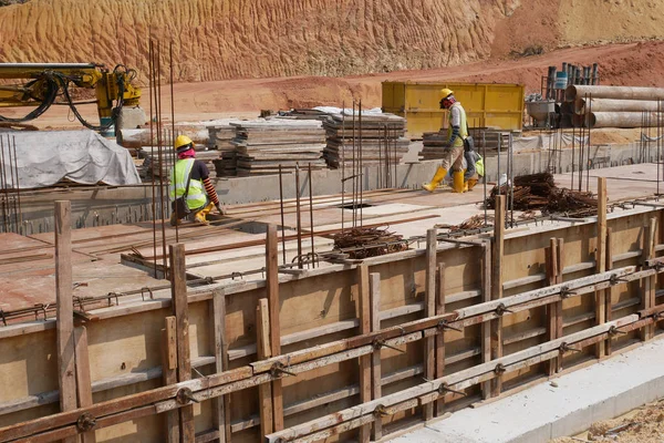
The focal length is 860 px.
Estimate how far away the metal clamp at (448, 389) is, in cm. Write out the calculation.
Opposite edges: (438, 391), (467, 393)
Real size ≈ 31.0 cm
Apparent size = sqrt((467 - 438)^2 + (393 - 391)^2) = 29 px
Depth = focal length * real size / apparent size = 860 * 31.0 / 29 = 919.3 cm
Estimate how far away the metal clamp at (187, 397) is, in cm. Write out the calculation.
Opposite edges: (176, 400), (199, 400)
Real size ≈ 19.1 cm
Apparent size = 199 - 176 = 23 px
Depth = focal length * real size / apparent size = 860 * 19.1 / 23 = 714.2 cm
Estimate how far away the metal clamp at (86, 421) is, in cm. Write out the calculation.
Opposite edges: (76, 423), (96, 423)
Real size ≈ 15.5 cm
Apparent size = 96 - 76 = 20 px
Depth = focal length * real size / apparent size = 860 * 15.5 / 20 = 666.5 cm
